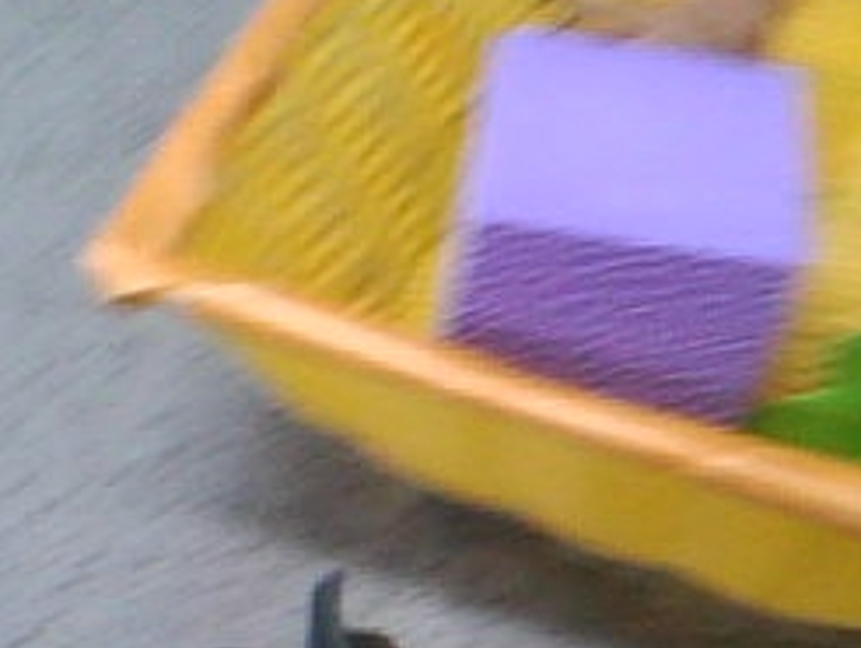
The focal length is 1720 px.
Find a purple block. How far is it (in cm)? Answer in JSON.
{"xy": [631, 243], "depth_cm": 30.6}
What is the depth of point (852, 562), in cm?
28.1
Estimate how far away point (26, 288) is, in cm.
40.6
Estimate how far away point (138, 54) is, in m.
0.470
